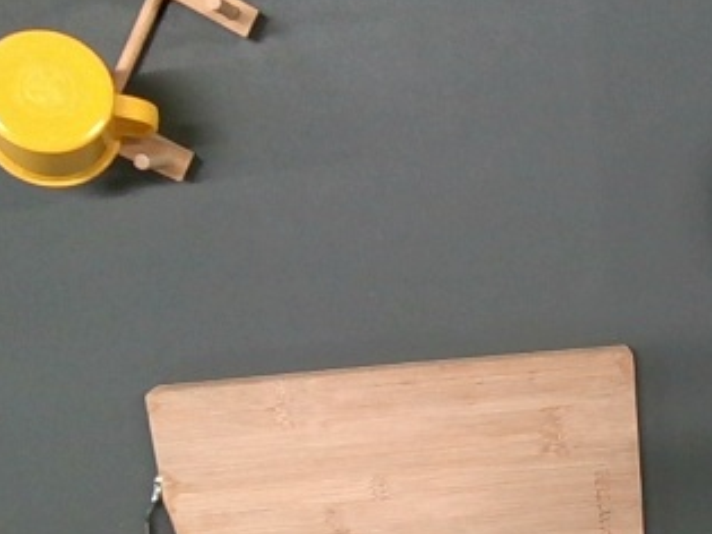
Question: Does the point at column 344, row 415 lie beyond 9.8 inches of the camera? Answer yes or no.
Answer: Yes.

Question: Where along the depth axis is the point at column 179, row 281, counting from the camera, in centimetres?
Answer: Around 62.0 centimetres.

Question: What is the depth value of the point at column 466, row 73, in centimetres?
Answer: Around 57.3 centimetres.

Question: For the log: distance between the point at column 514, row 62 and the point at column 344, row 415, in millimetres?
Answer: Around 260 millimetres.

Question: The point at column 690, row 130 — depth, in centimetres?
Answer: Around 55.5 centimetres.

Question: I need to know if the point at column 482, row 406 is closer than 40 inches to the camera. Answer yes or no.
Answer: Yes.

